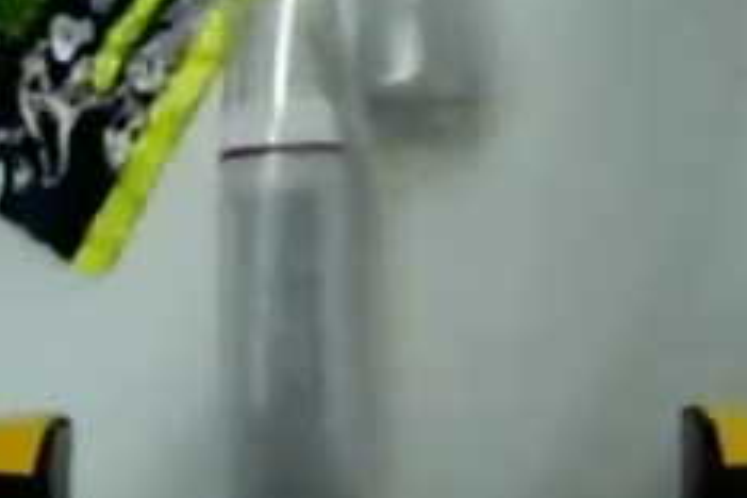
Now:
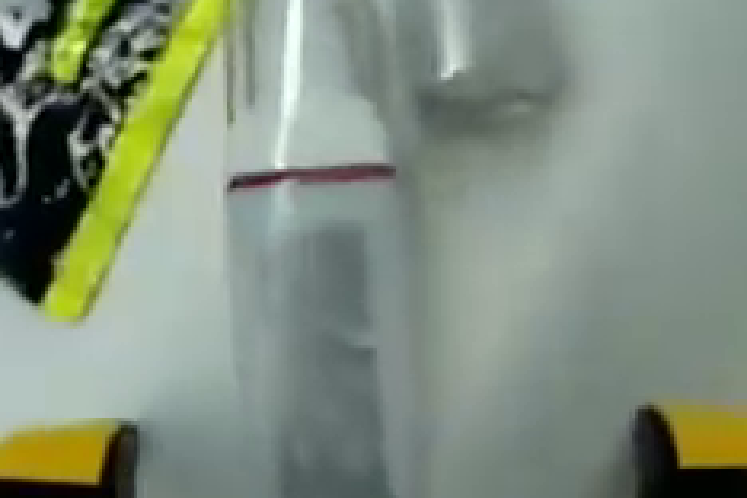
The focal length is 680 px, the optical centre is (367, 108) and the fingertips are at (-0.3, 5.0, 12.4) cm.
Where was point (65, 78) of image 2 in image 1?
[103, 86]
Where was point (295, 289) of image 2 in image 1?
[265, 233]
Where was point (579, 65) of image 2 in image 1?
[507, 86]
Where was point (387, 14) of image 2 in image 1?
[349, 36]
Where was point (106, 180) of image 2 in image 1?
[131, 165]
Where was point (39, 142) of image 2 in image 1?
[80, 135]
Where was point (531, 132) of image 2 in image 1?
[465, 140]
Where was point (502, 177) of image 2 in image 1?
[439, 174]
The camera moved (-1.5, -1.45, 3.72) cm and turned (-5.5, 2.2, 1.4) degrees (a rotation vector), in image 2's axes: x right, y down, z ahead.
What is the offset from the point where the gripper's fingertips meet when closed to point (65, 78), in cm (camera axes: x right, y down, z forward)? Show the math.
In image 1: (103, 86)
Lens distortion: significant, but it mostly cancels in the depth
With the camera's turn undone = (103, 86) rotated by (5.5, -2.2, -1.4) degrees = (69, 26)
Parallax in y = 26 - 78 = -52 px
Pixels from centre = 26 - 108 = -82 px
Depth = (focal length · move down - pixels from centre · move ahead) / parallax = (680 · (-1.45) - (-82) · 3.72) / (-52) = (-986 - (-305.04)) / (-52) = -680.96 / (-52) = 13.1 cm
Right of the camera ≈ -6.2 cm
Down from the camera ≈ -0.6 cm
Offset = (right, down, depth) - fingertips = (-6.2, -0.6, 13.1) - (-0.3, 5.0, 12.4) = (-5.9, -5.6, 0.7) cm
Between the fingers? no
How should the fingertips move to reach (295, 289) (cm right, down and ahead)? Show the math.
In image 1: (265, 233)
Lens distortion: small
With the camera's turn undone = (265, 233) rotated by (5.5, -2.2, -1.4) degrees = (242, 170)
Parallax in y = 170 - 289 = -119 px
Pixels from centre = 170 - 108 = 62 px
Depth = (focal length · move down - pixels from centre · move ahead) / parallax = (680 · (-1.45) - 62 · 3.72) / (-119) = (-986 - 230.64) / (-119) = -1216.64 / (-119) = 10.2 cm
Right of the camera = (x - centre x) · depth / focal length = (295 - 367) · 10.2 / 680 = -1.1 cm
Down from the camera = (y - centre y) · depth / focal length = (289 - 108) · 10.2 / 680 = 2.7 cm
Offset = (right, down, depth) - fingertips = (-1.1, 2.7, 10.2) - (-0.3, 5.0, 12.4) = (-0.8, -2.3, -2.2) cm
Between the fingers? no
